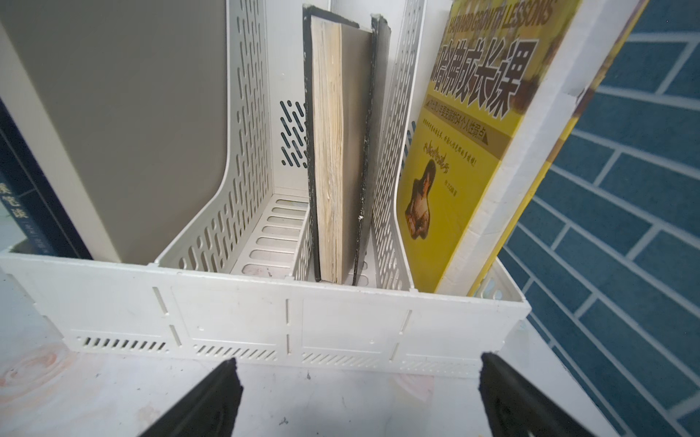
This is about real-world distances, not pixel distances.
[INFO] the point at column 210, row 365 → the point at column 237, row 196 length: 16.1 cm
[INFO] the point at column 550, row 375 → the tall white book rack at column 287, row 313 length: 24.9 cm
[INFO] the point at column 245, row 343 → the point at column 264, row 267 length: 10.4 cm
[INFO] the point at column 603, row 182 → the point at column 496, row 65 length: 21.4 cm
[INFO] the tall white book rack at column 287, row 313 depth estimate: 17.4 cm
[INFO] the point at column 237, row 196 observed depth: 28.1 cm
[INFO] foreground pick, the point at column 210, row 365 vs the point at column 264, row 267: the point at column 210, row 365
